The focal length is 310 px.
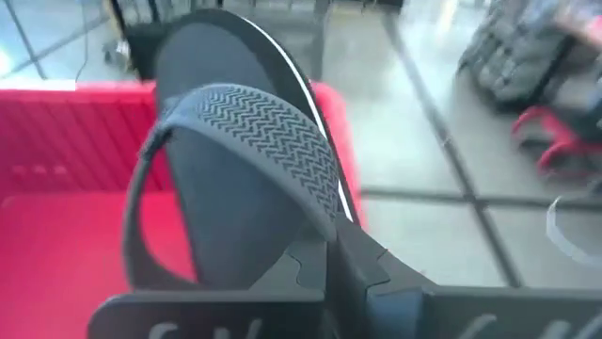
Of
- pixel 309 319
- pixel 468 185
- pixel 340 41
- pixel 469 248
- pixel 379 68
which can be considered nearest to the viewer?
pixel 309 319

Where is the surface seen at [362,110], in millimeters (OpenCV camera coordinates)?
(396, -371, 1860)

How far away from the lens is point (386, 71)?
87.52 inches

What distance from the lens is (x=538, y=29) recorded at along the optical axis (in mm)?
1456

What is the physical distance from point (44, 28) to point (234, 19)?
3114 millimetres

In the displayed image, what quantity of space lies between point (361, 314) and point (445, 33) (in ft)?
10.655

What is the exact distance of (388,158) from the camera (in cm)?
156.1

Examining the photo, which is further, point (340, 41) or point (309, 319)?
point (340, 41)

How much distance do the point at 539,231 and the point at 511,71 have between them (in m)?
0.925

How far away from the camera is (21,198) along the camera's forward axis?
1.427 ft

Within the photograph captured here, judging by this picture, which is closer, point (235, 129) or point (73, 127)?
point (235, 129)

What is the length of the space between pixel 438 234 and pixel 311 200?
1322 millimetres

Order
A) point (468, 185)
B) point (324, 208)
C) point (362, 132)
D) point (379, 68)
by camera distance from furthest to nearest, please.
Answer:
point (379, 68) → point (362, 132) → point (468, 185) → point (324, 208)

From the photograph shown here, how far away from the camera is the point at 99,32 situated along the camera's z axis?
7.636 ft

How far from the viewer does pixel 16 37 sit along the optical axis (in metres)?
2.222

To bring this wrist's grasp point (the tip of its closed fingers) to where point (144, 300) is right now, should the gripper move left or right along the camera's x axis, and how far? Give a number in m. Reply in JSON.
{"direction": "left", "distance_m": 0.028}

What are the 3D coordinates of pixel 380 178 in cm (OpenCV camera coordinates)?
(39.8, 3.5, 146.4)

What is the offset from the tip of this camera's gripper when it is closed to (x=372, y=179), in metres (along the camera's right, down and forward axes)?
(0.349, 0.021, 1.349)

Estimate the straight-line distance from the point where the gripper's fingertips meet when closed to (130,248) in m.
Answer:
0.103

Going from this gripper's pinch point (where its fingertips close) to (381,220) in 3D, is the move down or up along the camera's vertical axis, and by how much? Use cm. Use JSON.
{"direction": "down", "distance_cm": 19.2}

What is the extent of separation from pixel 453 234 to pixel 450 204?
16.3 cm

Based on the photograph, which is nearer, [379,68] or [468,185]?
[468,185]

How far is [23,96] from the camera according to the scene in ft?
1.070

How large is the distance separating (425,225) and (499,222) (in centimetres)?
33.0

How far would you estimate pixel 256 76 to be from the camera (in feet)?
0.440

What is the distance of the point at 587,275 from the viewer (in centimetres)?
113.5

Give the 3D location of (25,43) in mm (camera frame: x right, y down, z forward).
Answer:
(-1949, -912, 2150)
